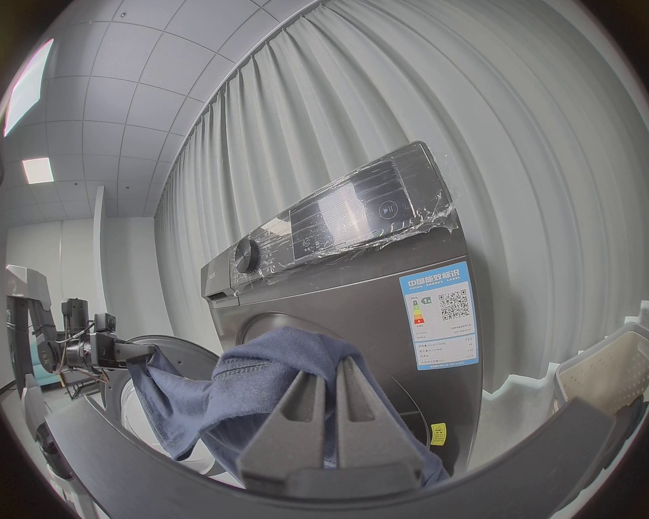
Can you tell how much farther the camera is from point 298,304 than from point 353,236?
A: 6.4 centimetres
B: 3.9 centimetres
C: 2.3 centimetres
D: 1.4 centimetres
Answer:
A: 6.4 centimetres
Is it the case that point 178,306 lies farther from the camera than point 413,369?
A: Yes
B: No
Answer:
A: Yes
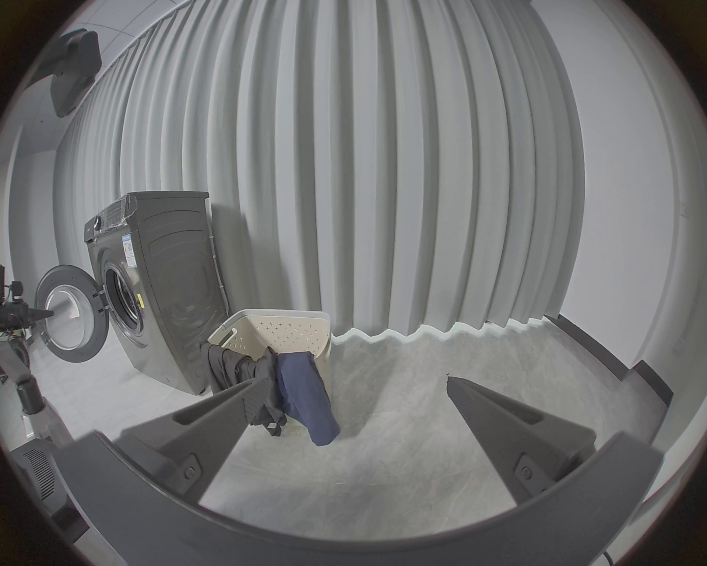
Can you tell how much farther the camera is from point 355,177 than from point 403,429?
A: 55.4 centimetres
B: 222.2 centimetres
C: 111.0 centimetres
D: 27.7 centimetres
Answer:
D: 27.7 centimetres
